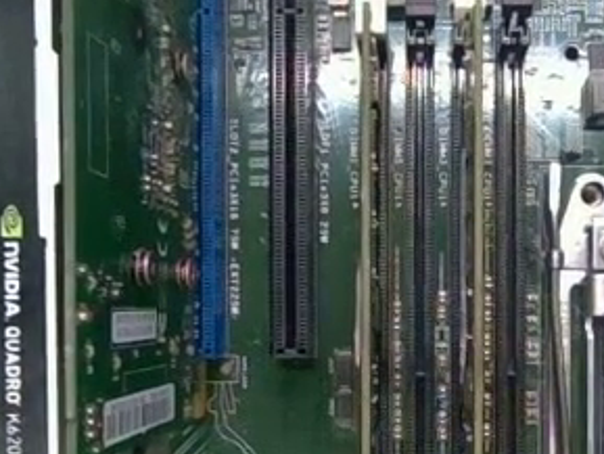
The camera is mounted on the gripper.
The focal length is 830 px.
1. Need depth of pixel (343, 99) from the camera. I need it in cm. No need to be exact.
Around 19 centimeters.
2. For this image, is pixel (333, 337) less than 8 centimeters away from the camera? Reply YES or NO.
NO
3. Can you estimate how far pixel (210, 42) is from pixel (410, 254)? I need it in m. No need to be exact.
Close to 0.06 meters.
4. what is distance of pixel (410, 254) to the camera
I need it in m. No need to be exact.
It's about 0.19 meters away.
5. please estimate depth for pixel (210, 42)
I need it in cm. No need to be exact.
Roughly 19 centimeters.
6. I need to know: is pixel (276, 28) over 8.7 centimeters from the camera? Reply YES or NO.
YES
